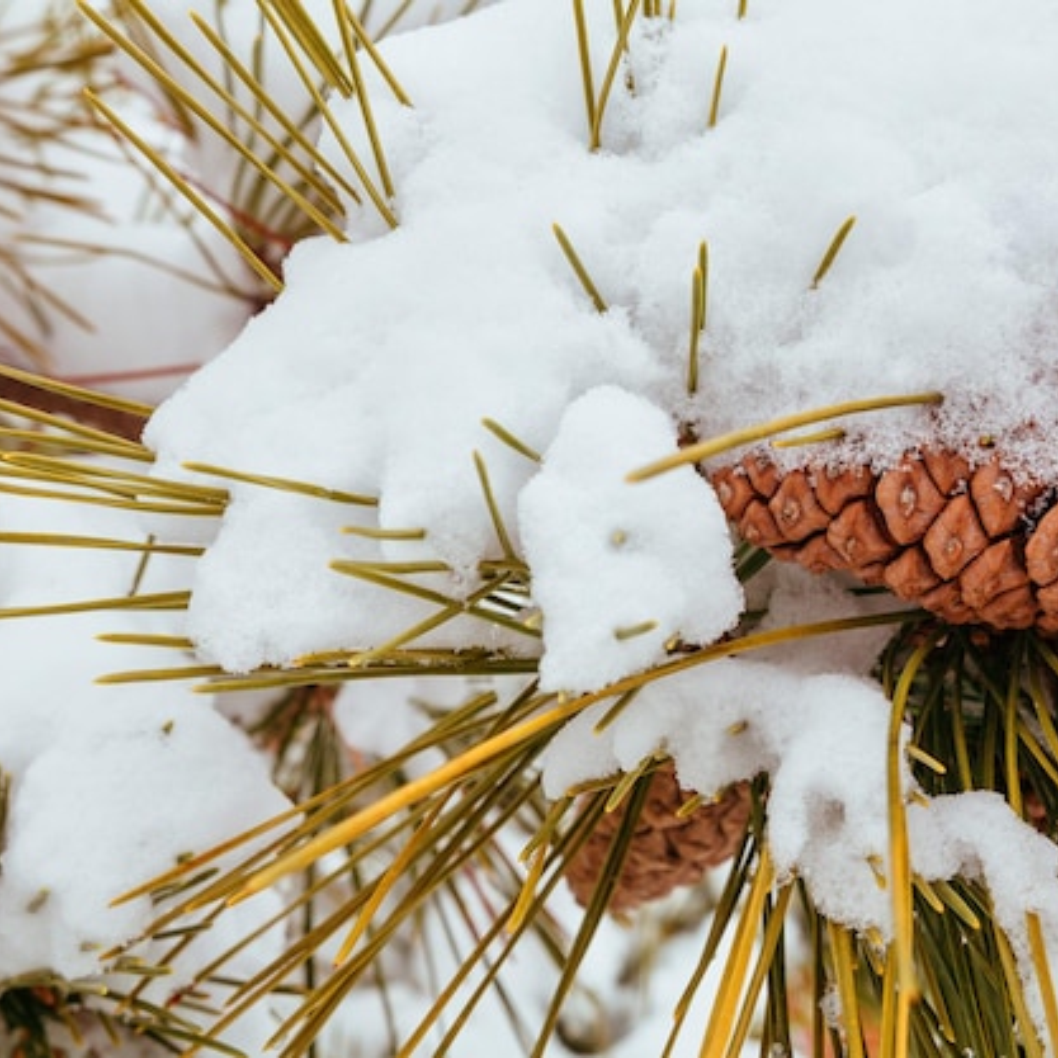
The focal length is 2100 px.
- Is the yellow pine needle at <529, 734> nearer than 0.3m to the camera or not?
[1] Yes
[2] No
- [1] Yes
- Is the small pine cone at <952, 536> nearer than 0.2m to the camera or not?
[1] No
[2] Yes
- [1] No
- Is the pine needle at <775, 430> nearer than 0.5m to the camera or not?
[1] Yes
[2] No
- [1] Yes
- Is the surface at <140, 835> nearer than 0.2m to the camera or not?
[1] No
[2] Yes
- [1] No
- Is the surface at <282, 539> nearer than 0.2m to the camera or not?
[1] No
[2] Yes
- [1] No
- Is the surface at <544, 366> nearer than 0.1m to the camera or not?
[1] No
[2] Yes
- [1] No
